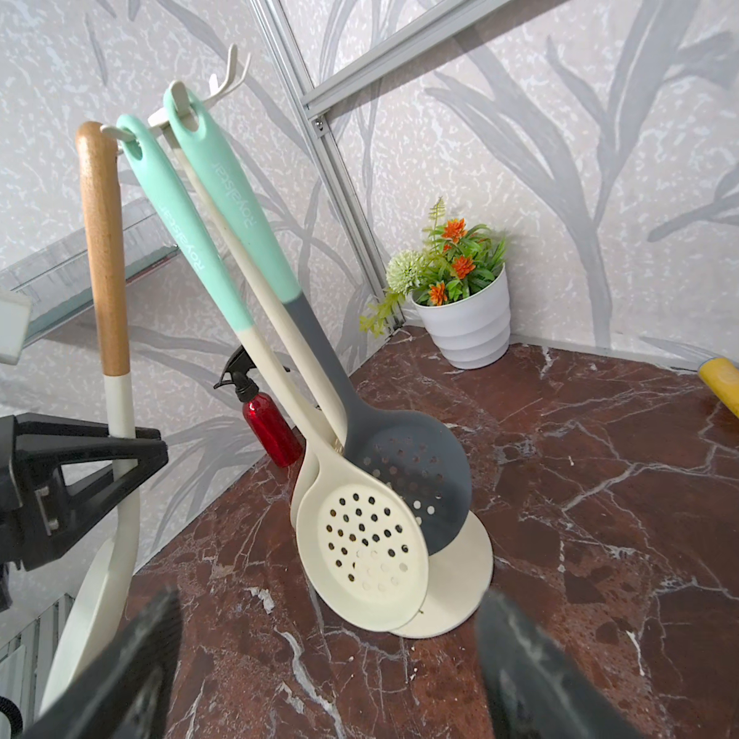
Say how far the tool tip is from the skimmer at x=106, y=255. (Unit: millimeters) 203
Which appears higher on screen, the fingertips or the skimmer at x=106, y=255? the skimmer at x=106, y=255
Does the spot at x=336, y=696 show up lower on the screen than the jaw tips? yes
